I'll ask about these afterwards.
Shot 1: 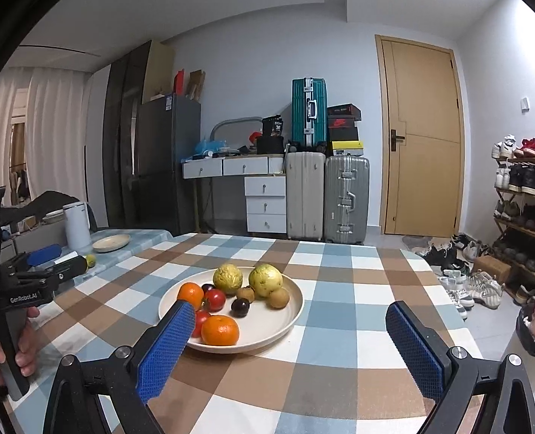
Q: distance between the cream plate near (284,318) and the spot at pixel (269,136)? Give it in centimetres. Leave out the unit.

175.0

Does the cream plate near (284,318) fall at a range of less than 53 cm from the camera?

Yes.

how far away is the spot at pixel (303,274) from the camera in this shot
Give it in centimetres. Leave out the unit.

41.4

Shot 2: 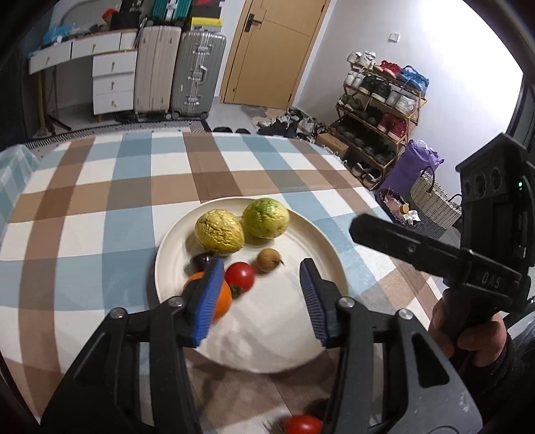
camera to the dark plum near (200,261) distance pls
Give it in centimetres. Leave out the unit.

17.9

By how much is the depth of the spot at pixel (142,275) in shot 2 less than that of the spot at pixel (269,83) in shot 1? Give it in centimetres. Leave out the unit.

197.1

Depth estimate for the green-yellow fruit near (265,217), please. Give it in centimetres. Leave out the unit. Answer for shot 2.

21.6

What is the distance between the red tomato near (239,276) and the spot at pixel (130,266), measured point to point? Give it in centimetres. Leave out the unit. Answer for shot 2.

11.5

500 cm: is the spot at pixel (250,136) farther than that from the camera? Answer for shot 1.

No.

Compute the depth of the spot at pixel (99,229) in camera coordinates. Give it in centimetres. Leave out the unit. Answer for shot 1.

249.4

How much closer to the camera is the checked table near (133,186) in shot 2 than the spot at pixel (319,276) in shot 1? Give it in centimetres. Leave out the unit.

15.0

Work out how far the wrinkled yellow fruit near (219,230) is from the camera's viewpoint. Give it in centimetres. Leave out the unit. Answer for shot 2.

18.7

